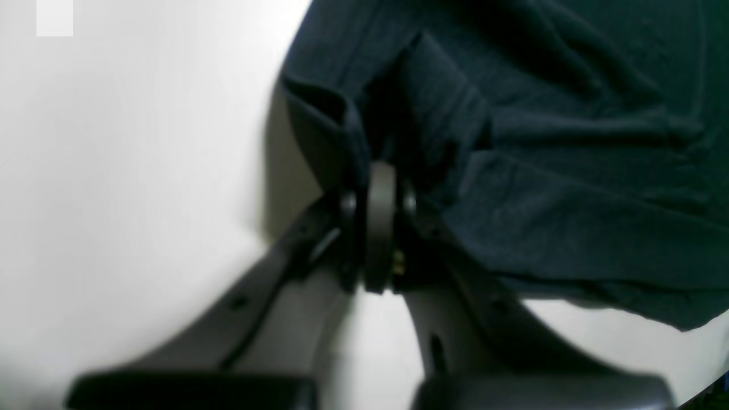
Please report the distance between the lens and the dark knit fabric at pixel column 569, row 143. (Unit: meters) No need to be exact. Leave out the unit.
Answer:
0.18
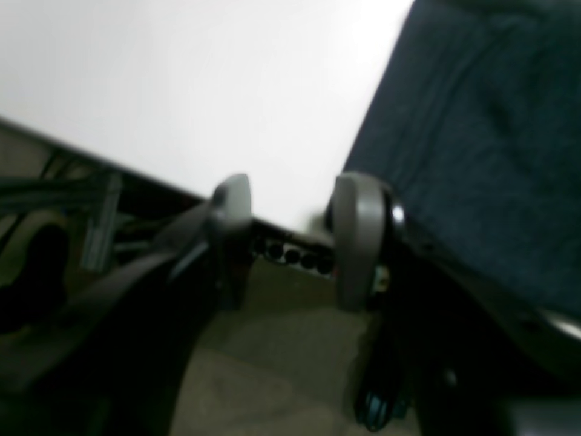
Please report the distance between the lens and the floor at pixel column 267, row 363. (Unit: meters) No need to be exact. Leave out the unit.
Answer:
0.92
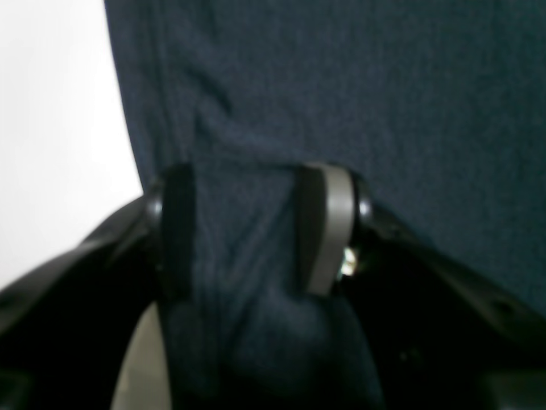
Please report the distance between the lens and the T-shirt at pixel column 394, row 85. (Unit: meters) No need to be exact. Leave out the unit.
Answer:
0.12
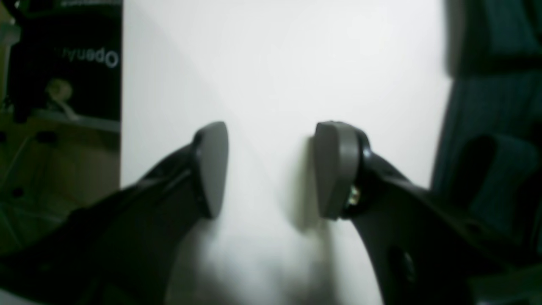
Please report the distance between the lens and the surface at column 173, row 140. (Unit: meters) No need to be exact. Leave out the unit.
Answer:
0.14
